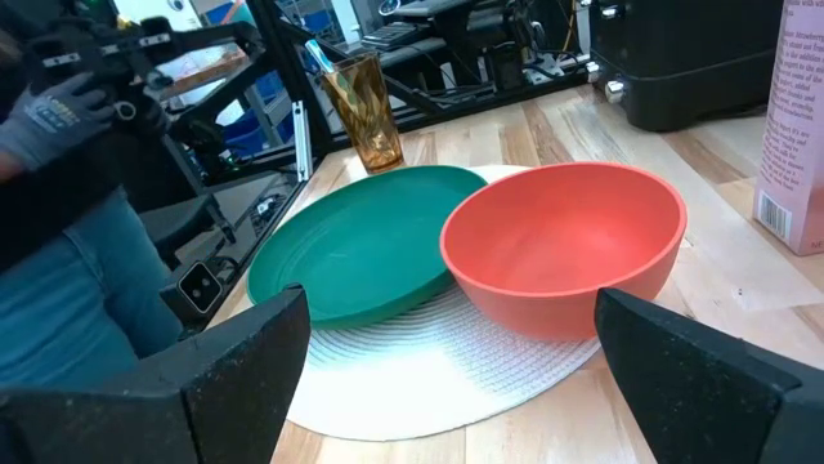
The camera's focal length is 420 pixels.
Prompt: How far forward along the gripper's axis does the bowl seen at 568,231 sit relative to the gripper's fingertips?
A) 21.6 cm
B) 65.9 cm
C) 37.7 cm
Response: A

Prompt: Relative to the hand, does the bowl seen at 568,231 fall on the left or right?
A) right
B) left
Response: A

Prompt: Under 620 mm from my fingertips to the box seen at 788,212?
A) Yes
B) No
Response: A

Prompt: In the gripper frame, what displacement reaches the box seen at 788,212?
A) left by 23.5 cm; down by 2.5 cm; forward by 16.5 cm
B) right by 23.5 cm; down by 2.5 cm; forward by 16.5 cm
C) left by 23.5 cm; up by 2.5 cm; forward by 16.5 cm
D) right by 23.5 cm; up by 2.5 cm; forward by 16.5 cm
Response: B

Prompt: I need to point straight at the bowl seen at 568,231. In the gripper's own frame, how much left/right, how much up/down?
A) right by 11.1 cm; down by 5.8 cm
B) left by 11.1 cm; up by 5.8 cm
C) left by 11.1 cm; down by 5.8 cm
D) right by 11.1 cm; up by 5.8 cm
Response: A

